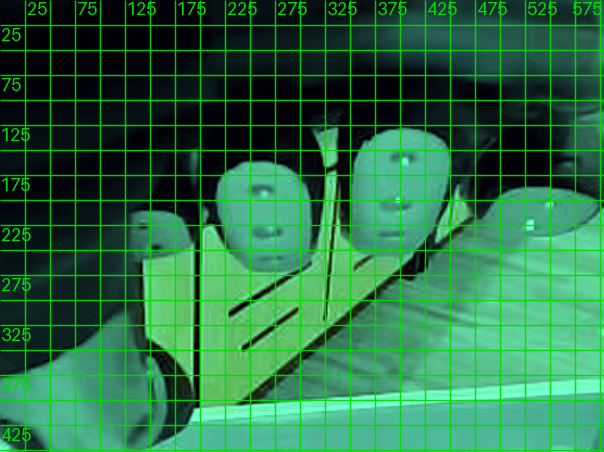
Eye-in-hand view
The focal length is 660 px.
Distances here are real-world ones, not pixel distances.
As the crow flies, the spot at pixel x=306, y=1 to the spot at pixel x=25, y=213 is 4.1 centimetres.
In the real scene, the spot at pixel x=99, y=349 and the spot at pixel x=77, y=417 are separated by 1.3 centimetres, point to point.
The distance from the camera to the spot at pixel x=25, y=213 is 6.3 centimetres.
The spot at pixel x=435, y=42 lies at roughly 8.3 centimetres from the camera.
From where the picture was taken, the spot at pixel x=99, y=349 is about 8.3 centimetres away.
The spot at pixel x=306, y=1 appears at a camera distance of 8.0 centimetres.
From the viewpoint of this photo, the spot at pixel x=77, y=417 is 8.9 centimetres away.
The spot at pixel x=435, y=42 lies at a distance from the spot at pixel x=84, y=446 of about 7.3 centimetres.
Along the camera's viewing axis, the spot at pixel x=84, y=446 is 9.4 centimetres out.
